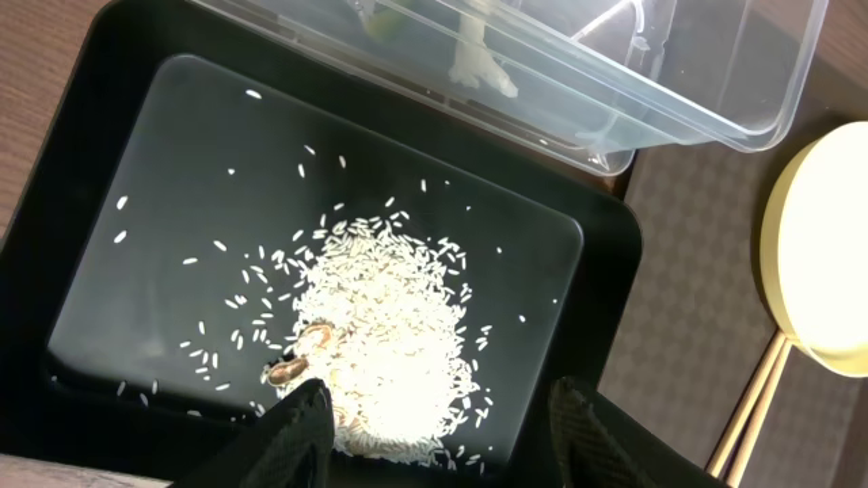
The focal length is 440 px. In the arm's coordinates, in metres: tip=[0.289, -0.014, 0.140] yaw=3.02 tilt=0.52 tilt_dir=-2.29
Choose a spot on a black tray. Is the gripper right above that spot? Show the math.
Black tray: at (61, 426)
Where the gripper would land: (350, 299)
Offset right in the picture: about -0.122 m
Offset up in the picture: about -0.047 m
Picture right, in the arm's axes = (cos(yaw), sin(yaw)) = (cos(3.02), sin(3.02)) = (-0.993, 0.121)
Picture up, in the arm's axes = (-sin(yaw), cos(yaw)) = (-0.121, -0.993)
Move = offset right * picture right + offset up * picture up = -0.122 * (-0.993, 0.121) + (-0.047) * (-0.121, -0.993) = (0.127, 0.032) m
New position = tip + move = (0.289, -0.014) + (0.127, 0.032) = (0.416, 0.018) m
Length of the move = sqrt(0.127^2 + 0.032^2) = 0.131 m
Lined up (within 0.02 m)? 0.131 >= 0.02, so no
